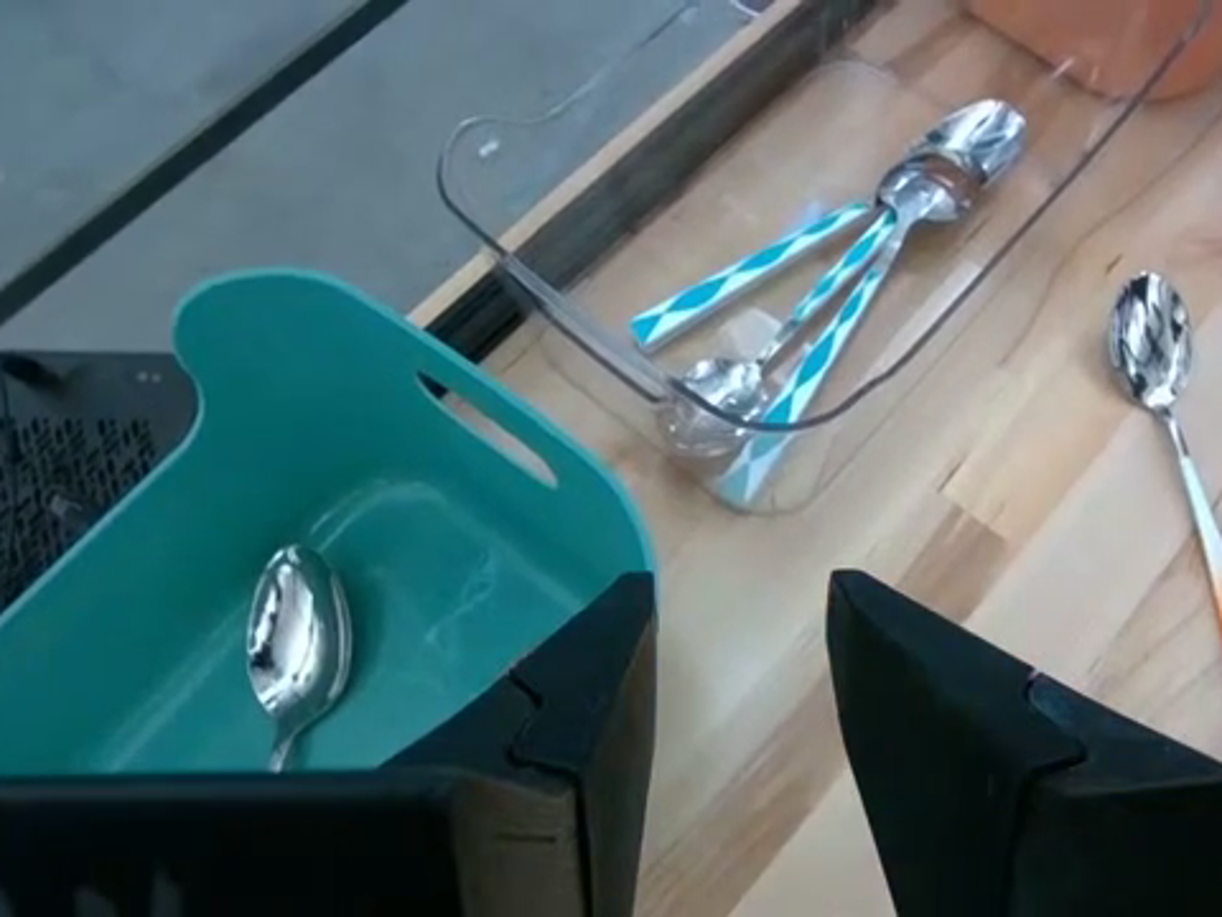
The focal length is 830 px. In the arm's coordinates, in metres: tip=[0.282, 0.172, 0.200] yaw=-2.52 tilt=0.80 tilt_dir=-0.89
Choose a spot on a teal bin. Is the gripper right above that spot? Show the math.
Teal bin: pixel (474, 538)
Where the gripper would land: (734, 768)
Offset right in the picture: about -0.100 m
Offset up in the picture: about 0.087 m
Picture right, in the arm's axes = (cos(yaw), sin(yaw)) = (cos(-2.52), sin(-2.52)) = (-0.813, -0.582)
Picture up, in the arm's axes = (-sin(yaw), cos(yaw)) = (0.582, -0.813)
Move = offset right * picture right + offset up * picture up = -0.100 * (-0.813, -0.582) + 0.087 * (0.582, -0.813) = (0.132, -0.013) m
Target = tip + move = (0.282, 0.172) + (0.132, -0.013) = (0.414, 0.159) m
Length of the move = sqrt(0.132^2 + (-0.013)^2) = 0.133 m
Lined up (within 0.02 m)? 0.133 >= 0.02, so no
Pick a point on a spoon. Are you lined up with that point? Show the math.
Spoon: pixel (1149, 332)
Where the gripper would land: (734, 768)
Offset right in the picture: about 0.172 m
Offset up in the picture: about 0.160 m
Picture right, in the arm's axes = (cos(yaw), sin(yaw)) = (cos(-2.52), sin(-2.52)) = (-0.813, -0.582)
Picture up, in the arm's axes = (-sin(yaw), cos(yaw)) = (0.582, -0.813)
Move = offset right * picture right + offset up * picture up = 0.172 * (-0.813, -0.582) + 0.160 * (0.582, -0.813) = (-0.047, -0.230) m
Target = tip + move = (0.282, 0.172) + (-0.047, -0.230) = (0.235, -0.058) m
Length of the move = sqrt((-0.047)^2 + (-0.230)^2) = 0.235 m
Lined up (within 0.02 m)? 0.235 >= 0.02, so no
